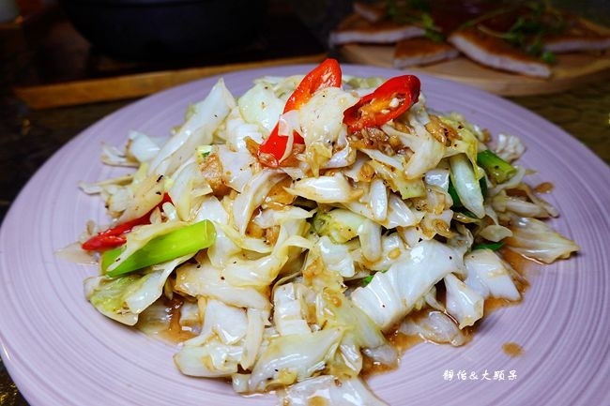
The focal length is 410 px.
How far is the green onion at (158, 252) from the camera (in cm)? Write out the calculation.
Edges: (101, 268), (216, 231)
Physical size ≈ 4.8 cm
Size in the image = √((216 − 101)² + (268 − 231)²) = 121 px
Distance from the camera = focal length × physical size ÷ size in the image = 410 × 4.8 ÷ 121 = 16.3 cm
